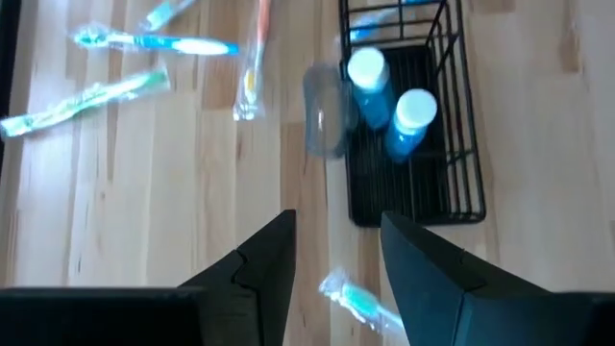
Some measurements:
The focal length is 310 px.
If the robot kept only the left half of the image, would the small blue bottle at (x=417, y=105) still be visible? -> No
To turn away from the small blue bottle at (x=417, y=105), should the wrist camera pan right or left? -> Left
